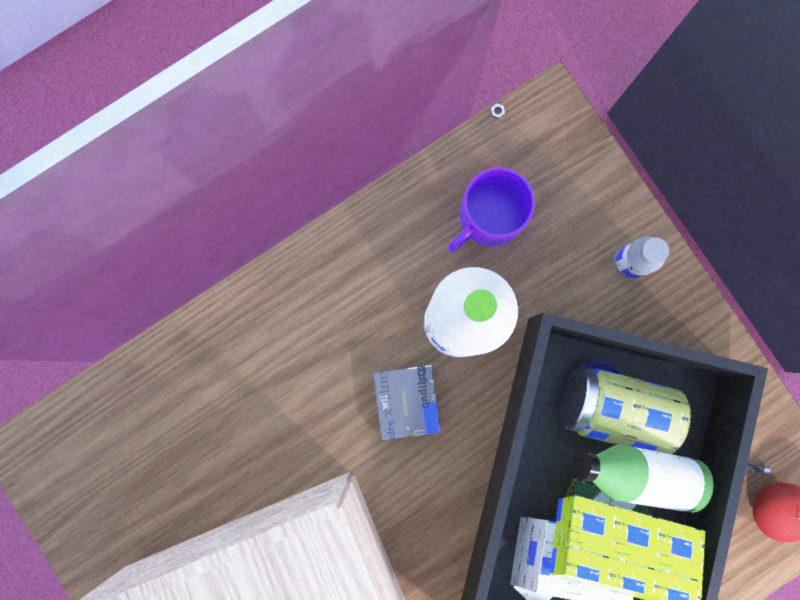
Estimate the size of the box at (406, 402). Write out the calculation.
Actual span ≈ 8.2 cm
Edges: (402, 369), (411, 435)
Span in pixels = √((411 - 402)² + (435 - 369)²) = 67 px
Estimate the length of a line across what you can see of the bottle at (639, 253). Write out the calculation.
Actual span ≈ 4.2 cm
Edges: (633, 241), (649, 273)
Span in pixels = √((649 - 633)² + (273 - 241)²) = 36 px
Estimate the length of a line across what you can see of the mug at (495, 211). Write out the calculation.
Actual span ≈ 9.5 cm
Edges: (485, 245), (508, 169)
Span in pixels = √((508 - 485)² + (245 - 169)²) = 79 px
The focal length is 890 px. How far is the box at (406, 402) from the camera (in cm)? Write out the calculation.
Distance = focal length × actual span / span in pixels = 890 × 8.2 / 67 = 108.9 cm
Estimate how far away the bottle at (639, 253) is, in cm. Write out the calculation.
Distance = focal length × actual span / span in pixels = 890 × 4.2 / 36 = 103.8 cm
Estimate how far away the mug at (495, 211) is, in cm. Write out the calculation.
Distance = focal length × actual span / span in pixels = 890 × 9.5 / 79 = 107.0 cm
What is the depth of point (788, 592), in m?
2.012
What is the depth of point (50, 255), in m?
1.094
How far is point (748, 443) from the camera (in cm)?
100.2
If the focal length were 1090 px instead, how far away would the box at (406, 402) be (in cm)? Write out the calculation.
Distance = focal length × actual span / span in pixels = 1090 × 8.2 / 67 = 133.4 cm
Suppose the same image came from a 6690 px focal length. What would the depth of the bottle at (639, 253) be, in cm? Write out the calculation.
Distance = focal length × actual span / span in pixels = 6690 × 4.2 / 36 = 780.5 cm
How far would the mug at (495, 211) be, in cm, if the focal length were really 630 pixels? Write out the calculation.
Distance = focal length × actual span / span in pixels = 630 × 9.5 / 79 = 75.8 cm
